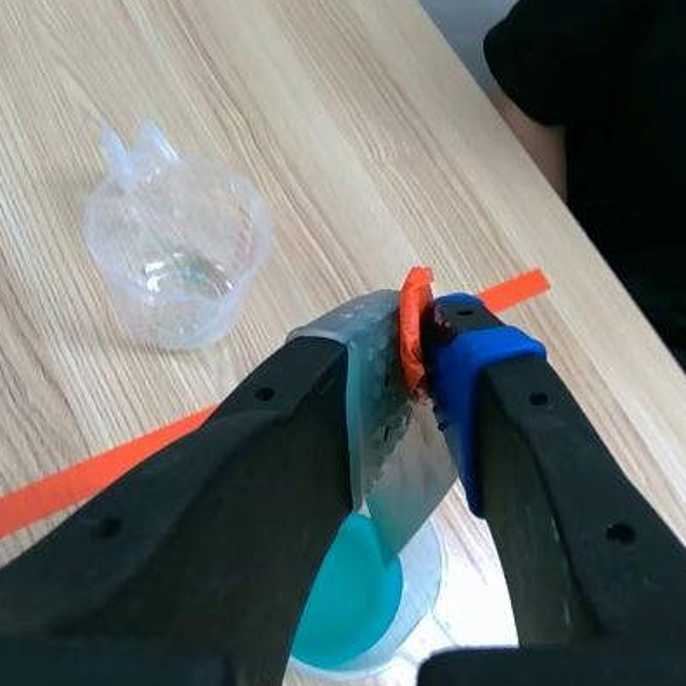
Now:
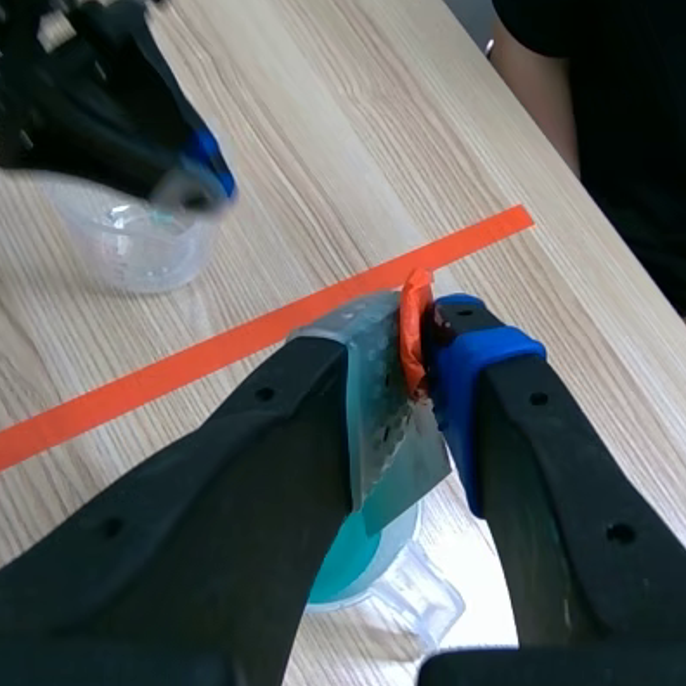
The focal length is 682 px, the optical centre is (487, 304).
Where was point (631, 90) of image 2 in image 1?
[646, 160]
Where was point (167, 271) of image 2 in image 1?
[199, 330]
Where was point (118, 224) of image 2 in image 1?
[152, 280]
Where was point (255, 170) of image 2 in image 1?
[283, 229]
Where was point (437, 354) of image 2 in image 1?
on the gripper
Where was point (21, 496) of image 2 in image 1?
hidden
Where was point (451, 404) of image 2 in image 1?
on the gripper
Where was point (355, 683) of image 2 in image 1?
out of view
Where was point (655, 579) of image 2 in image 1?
on the gripper
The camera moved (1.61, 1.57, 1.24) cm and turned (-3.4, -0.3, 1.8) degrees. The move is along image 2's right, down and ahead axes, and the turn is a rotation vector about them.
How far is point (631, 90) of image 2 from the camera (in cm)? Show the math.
In image 1: (646, 160)
Lens distortion: small
Corrected for the turn = (646, 160) rotated by (3.4, 0.3, -1.8) degrees = (647, 112)
Disparity in y = 112 - 90 = 22 px
Pixels from centre = 112 - 304 = -192 px
Depth = (focal length × move down - pixels from centre × move ahead) / disparity = (682 × 1.57 - (-192) × 1.24) / 22 = (1070.74 - (-238.08)) / 22 = 1308.82 / 22 = 59.5 cm
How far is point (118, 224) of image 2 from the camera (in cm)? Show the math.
In image 1: (152, 280)
Lens distortion: small
Corrected for the turn = (152, 280) rotated by (3.4, 0.3, -1.8) degrees = (154, 250)
Disparity in x = 154 - 118 = 36 px
Pixels from centre = 154 - 487 = -333 px
Depth = (focal length × move right - pixels from centre × move ahead) / disparity = (682 × 1.61 - (-333) × 1.24) / 36 = (1098.02 - (-412.92)) / 36 = 1510.94 / 36 = 42.0 cm
